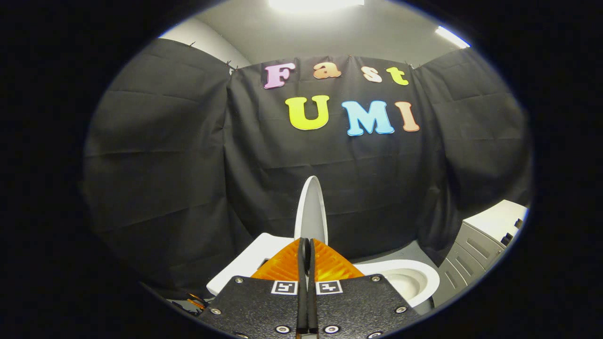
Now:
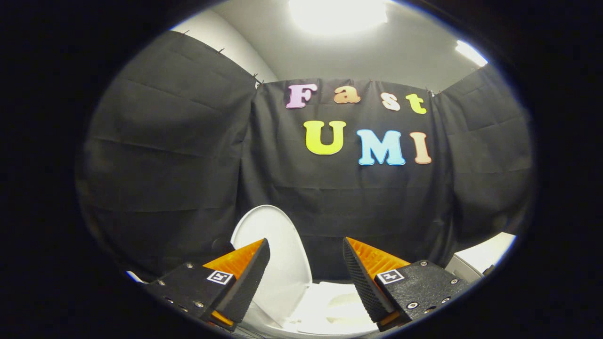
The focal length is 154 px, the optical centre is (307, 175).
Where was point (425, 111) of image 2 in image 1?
[407, 82]
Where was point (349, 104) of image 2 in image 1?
[330, 78]
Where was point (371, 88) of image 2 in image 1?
[351, 63]
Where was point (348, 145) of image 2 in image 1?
[334, 117]
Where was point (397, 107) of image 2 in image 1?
[379, 79]
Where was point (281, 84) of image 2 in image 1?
[256, 67]
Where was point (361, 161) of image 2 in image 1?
[349, 132]
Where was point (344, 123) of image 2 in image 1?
[327, 97]
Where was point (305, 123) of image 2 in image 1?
[287, 101]
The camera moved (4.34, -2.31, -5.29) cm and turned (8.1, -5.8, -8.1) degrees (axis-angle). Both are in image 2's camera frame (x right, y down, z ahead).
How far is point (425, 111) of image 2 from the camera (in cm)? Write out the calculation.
Same point in image 1: (407, 82)
Lens distortion: too large to triangulate
Depth by eye ≈ 102.9 cm
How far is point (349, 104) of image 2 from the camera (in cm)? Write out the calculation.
Same point in image 1: (330, 78)
Lens distortion: too large to triangulate
Depth by eye ≈ 115.4 cm
